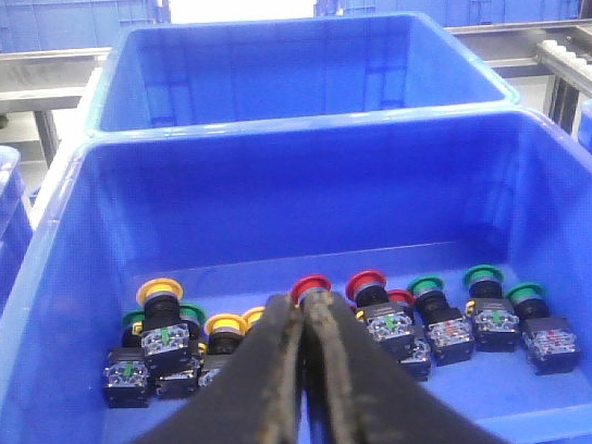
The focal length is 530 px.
> how far the surface at <591, 293> from the surface at <56, 347>
(in centimeters) Number only.
40.0
> Depth check: is the surface at <387, 438> in front of the surface at <334, 356> from the camera's point of view?
Yep
> Let me know how far beyond the surface at <69, 280> the surface at <522, 54> sits along the viewing direction. (in centimeters) Number only.
80.3
> Between the surface at <56, 347> and the surface at <96, 281>, which is at greater depth?
surface at <96, 281>
> In this image, is the surface at <591, 293> over 80 cm away from the camera?
Nope
